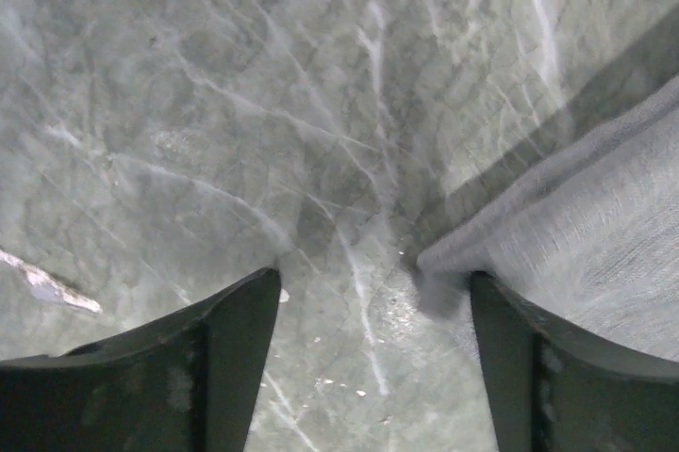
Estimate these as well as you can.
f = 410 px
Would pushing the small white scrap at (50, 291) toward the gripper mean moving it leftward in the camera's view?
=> no
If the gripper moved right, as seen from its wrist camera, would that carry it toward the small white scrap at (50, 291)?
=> no
